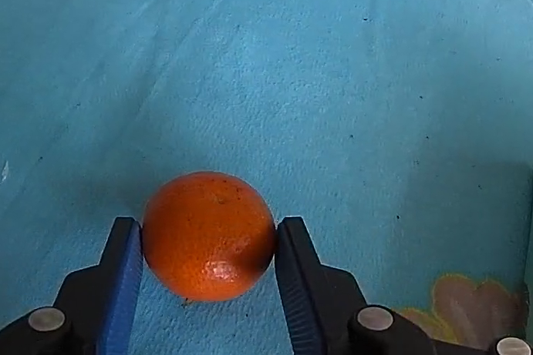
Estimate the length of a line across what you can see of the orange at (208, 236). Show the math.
Physical size ≈ 3.4 cm
Endpoints: (208, 172), (208, 301)
Size in the image = 301 − 172 = 129 px
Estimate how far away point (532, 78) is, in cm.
17.0
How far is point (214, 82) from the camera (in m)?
0.170
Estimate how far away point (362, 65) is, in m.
0.174
